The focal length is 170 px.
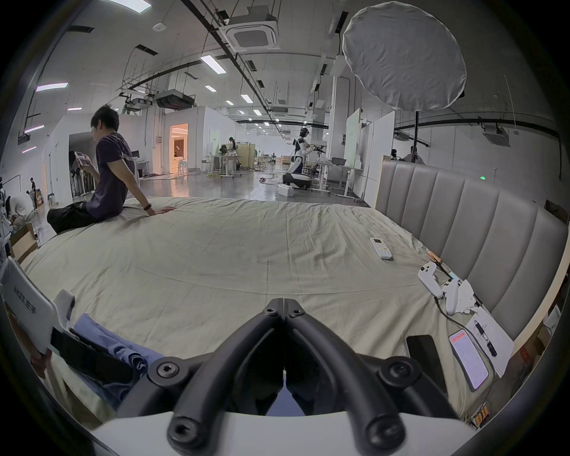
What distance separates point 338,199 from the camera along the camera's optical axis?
3.53 m

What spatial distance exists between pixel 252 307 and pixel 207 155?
7.30 m

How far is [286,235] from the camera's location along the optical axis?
0.61 meters

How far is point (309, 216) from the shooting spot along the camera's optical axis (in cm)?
82.1

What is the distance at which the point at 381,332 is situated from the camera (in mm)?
250

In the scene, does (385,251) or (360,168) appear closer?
(385,251)

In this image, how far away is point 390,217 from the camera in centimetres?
86.7

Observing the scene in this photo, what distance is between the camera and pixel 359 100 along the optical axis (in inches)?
180.03

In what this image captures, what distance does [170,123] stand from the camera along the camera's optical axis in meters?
5.26

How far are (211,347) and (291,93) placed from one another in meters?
8.15

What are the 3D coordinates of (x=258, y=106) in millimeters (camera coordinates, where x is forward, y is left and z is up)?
(6082, 1171, 5328)

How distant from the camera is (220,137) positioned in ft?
20.46

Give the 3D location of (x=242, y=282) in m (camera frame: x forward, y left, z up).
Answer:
(0.367, 0.098, -0.125)

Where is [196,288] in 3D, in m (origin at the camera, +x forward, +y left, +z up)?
(0.328, 0.198, -0.134)

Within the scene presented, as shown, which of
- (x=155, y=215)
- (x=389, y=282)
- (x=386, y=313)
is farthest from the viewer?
(x=155, y=215)

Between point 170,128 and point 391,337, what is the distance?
8.54 metres

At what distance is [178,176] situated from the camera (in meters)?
5.19

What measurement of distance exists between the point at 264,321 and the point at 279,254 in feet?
1.36

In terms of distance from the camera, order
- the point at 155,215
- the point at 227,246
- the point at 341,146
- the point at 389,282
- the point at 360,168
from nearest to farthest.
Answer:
the point at 389,282, the point at 227,246, the point at 155,215, the point at 360,168, the point at 341,146

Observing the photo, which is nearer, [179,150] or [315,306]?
[315,306]

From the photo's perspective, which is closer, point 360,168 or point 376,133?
point 376,133

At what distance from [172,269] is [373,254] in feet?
2.00

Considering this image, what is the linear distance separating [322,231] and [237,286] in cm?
42.3
